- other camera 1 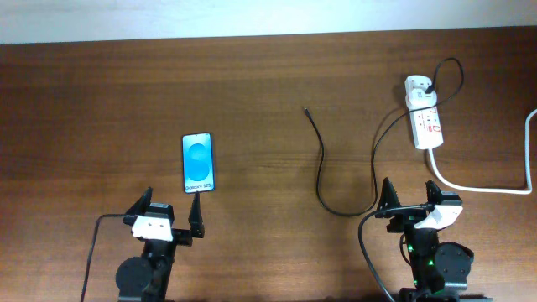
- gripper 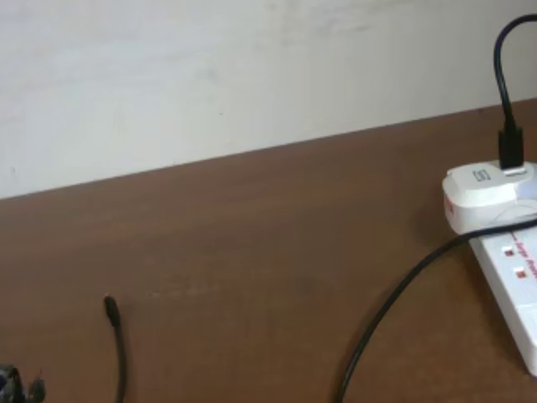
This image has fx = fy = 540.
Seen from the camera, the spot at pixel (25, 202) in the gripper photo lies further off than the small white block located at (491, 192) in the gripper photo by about 11.9 in.
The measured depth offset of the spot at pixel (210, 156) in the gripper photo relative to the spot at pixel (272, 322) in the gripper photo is 10.6 in.
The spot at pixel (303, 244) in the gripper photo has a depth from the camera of 17.5 in.
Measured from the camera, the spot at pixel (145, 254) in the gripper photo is 19.1 in away.
